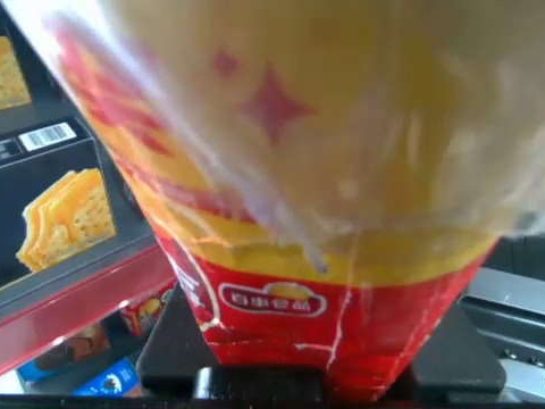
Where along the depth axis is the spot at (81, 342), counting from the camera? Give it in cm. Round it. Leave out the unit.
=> 55
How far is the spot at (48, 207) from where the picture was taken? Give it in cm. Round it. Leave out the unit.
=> 27
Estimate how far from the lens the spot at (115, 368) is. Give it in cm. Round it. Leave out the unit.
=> 52
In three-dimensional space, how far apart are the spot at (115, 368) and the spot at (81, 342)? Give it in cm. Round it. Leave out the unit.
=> 7
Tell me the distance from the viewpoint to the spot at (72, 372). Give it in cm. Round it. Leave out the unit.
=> 52
